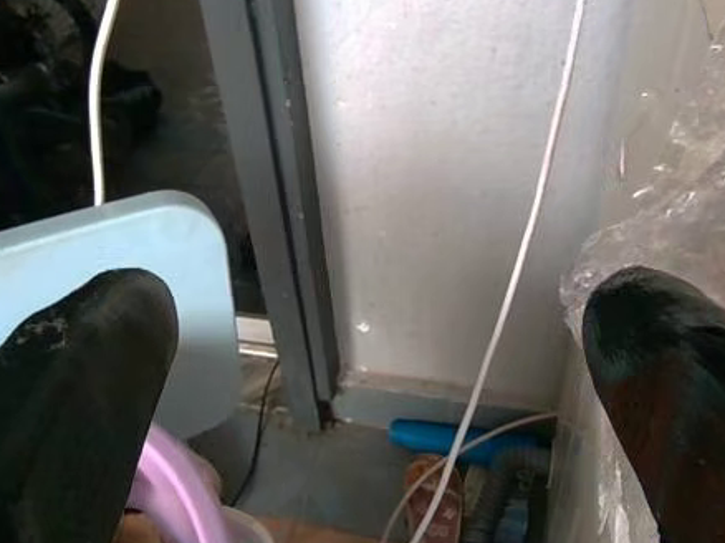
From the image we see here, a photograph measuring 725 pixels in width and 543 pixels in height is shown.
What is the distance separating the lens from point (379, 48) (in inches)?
28.56

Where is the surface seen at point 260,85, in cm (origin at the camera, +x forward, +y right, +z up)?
(71.9, -11.0, 20.1)

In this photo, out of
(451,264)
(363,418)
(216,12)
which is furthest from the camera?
(363,418)

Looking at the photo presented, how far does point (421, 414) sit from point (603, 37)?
58.8 cm

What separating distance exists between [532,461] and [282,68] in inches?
24.28

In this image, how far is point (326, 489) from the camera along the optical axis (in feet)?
3.284

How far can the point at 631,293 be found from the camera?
95mm

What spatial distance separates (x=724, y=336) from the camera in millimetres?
77

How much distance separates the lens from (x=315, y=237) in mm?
876

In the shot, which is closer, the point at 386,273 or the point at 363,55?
the point at 363,55

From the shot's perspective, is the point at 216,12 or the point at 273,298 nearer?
the point at 216,12

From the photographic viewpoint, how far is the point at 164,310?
0.332ft

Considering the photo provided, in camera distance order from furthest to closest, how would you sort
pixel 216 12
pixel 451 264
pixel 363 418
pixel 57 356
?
pixel 363 418
pixel 451 264
pixel 216 12
pixel 57 356

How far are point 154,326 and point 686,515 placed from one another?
7.2 centimetres

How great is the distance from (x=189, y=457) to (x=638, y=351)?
0.298 meters

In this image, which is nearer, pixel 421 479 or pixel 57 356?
pixel 57 356

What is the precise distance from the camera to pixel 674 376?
0.260 feet

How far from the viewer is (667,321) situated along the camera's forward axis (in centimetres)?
8.4

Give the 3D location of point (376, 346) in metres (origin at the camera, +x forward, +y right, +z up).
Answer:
(1.002, 0.020, -0.112)

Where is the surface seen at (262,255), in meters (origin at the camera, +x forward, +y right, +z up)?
(0.869, -0.130, 0.021)

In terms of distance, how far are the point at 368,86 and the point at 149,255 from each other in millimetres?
411

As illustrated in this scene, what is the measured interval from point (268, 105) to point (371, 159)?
0.145 meters

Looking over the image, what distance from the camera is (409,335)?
0.971 metres
